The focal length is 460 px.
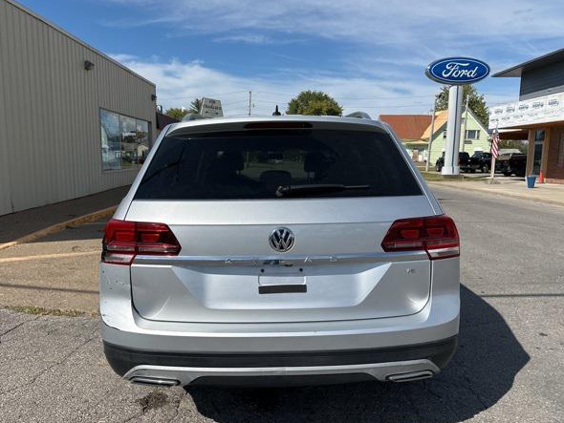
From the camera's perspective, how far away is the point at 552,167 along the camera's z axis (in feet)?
88.7

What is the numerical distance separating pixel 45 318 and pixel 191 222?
2870mm

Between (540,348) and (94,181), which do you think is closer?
(540,348)

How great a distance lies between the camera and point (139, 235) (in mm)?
2415

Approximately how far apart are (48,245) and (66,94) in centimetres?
645

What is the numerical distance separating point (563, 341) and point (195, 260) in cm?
345

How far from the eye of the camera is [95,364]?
3.50 meters

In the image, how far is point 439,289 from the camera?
2507 mm

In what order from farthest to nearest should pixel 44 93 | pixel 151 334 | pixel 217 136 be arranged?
pixel 44 93 > pixel 217 136 > pixel 151 334

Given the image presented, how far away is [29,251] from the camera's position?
22.2ft

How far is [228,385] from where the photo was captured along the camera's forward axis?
238 cm

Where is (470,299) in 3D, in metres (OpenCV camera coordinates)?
(2.06, 0.96, 5.10)

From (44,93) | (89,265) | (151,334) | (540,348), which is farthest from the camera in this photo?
(44,93)

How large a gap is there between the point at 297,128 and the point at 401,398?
1903 mm

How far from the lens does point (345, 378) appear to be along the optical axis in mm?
2386

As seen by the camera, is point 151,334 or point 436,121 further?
point 436,121

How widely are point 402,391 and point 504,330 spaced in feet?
5.30

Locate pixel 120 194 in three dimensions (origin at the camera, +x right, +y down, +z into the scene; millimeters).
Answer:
(-5109, -546, 14656)

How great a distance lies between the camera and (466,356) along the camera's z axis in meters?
3.70

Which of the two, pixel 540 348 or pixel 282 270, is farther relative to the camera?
pixel 540 348

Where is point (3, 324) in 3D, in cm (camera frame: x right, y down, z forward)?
(-257, 104, 423)

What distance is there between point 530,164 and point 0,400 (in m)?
32.1

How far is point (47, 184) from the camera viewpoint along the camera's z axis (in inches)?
439
